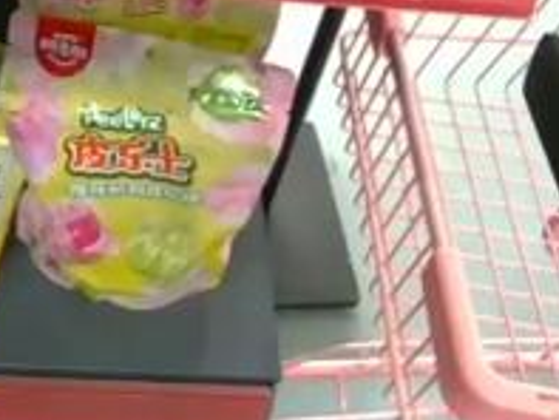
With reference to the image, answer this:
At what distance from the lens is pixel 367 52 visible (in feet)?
2.016

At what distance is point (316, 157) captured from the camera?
1.349m

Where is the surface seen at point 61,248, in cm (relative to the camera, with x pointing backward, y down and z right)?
(-60.6, 2.6, -14.5)

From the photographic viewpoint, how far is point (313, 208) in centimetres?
129.9

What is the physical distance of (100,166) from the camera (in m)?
0.561

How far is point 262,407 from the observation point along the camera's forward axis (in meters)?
0.659

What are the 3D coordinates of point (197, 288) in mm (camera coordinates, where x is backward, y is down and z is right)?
(-660, 54, -60)

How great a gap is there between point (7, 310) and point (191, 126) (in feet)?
0.641

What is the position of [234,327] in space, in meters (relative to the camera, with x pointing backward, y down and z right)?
(-0.663, 0.081, -0.035)

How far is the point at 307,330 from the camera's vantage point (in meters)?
1.238

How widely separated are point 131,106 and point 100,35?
0.149 feet

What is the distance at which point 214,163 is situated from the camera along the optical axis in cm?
55.2

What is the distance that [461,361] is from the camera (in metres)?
0.449

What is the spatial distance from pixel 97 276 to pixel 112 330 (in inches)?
1.60

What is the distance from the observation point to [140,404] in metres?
0.636
